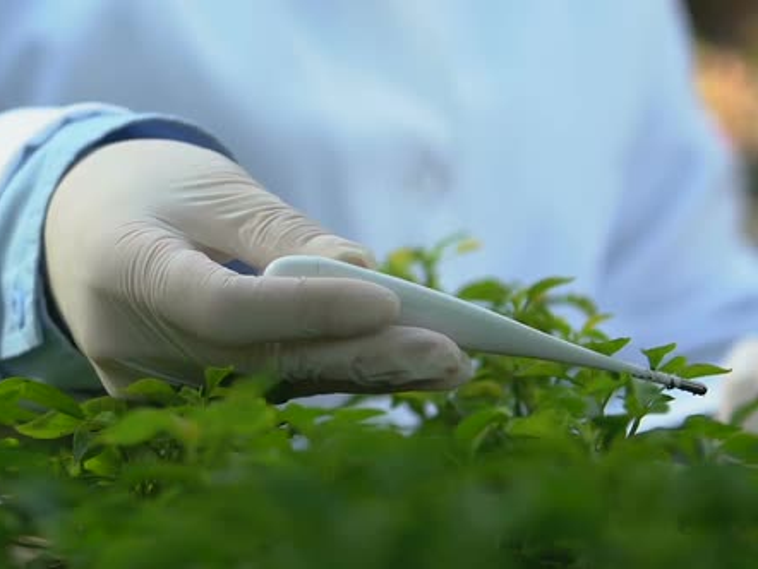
Which of the metal probe tip at (674,383) and the blue sleeve cuff at (23,247) is the camera farther from? -> The blue sleeve cuff.
